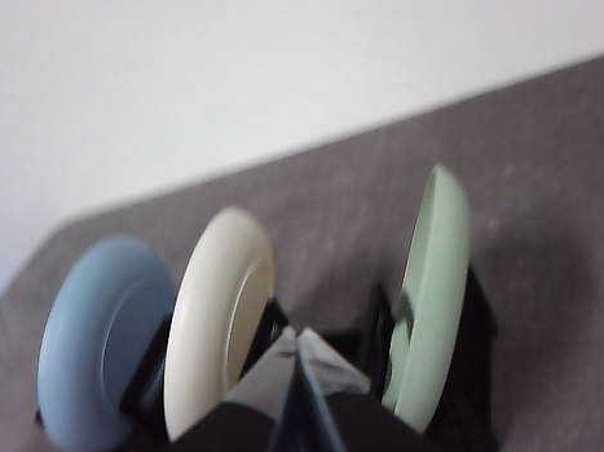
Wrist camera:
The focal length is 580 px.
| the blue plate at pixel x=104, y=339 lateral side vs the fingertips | left |
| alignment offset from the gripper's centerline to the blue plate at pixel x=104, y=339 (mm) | left by 156; down by 176 |
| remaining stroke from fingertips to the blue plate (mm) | 294 |
